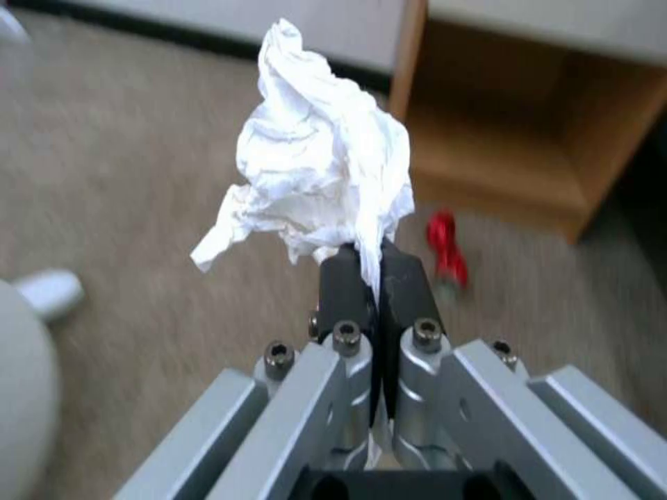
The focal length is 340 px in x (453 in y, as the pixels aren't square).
the red can span across - 1.8 inches
closest to lens, the crumpled white paper or the red can - the crumpled white paper
